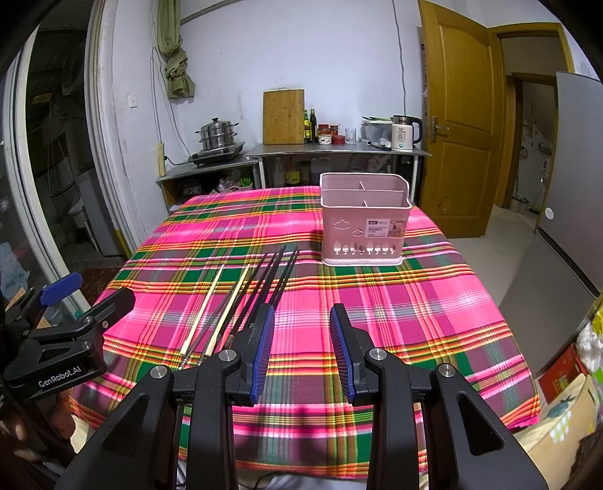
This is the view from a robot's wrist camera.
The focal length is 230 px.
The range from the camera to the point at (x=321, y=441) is 17.1 cm.
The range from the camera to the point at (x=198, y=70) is 129.2 cm.
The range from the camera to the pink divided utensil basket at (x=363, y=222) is 35.6 cm.
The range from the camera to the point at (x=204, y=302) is 34.2 cm.
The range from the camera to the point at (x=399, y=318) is 29.5 cm.
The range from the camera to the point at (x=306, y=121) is 154.5 cm.
